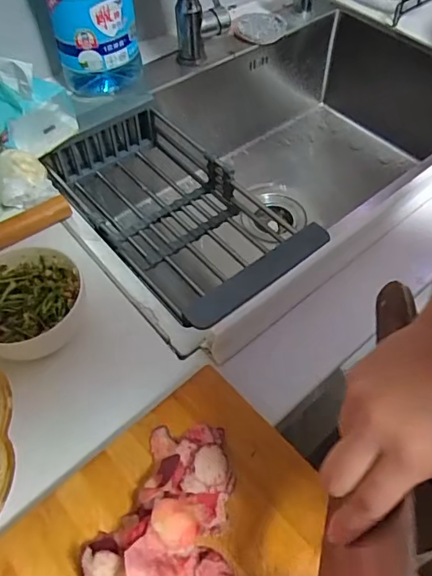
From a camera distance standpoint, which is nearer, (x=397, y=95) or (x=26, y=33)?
(x=26, y=33)

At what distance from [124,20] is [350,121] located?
518 mm

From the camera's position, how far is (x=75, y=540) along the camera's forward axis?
0.368 metres

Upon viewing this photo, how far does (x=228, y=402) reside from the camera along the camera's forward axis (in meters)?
0.428

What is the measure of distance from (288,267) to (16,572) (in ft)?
1.144

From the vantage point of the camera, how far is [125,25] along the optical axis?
2.108 ft

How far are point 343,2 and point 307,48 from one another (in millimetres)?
114

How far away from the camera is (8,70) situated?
0.560 meters

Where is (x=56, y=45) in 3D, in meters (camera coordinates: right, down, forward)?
(-0.212, -0.324, 0.647)

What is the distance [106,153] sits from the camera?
0.718 meters

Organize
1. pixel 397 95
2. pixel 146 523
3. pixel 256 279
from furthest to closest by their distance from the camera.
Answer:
1. pixel 397 95
2. pixel 256 279
3. pixel 146 523

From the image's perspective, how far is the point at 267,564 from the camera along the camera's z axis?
1.172ft

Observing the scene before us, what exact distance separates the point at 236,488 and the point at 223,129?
67.3 cm

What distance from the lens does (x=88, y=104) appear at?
2.236 ft

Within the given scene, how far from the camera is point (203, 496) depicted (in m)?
0.370

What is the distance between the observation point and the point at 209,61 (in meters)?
0.756

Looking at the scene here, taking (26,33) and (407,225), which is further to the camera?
(26,33)

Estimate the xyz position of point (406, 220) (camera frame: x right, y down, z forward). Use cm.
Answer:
(22.5, -8.0, 56.6)

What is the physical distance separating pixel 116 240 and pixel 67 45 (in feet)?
0.932

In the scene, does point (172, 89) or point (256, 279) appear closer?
point (256, 279)

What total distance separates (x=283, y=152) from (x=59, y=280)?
0.589 m

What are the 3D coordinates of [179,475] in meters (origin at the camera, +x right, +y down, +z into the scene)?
(-0.026, 0.135, 0.372)

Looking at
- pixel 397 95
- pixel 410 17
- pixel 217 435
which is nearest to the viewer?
pixel 217 435
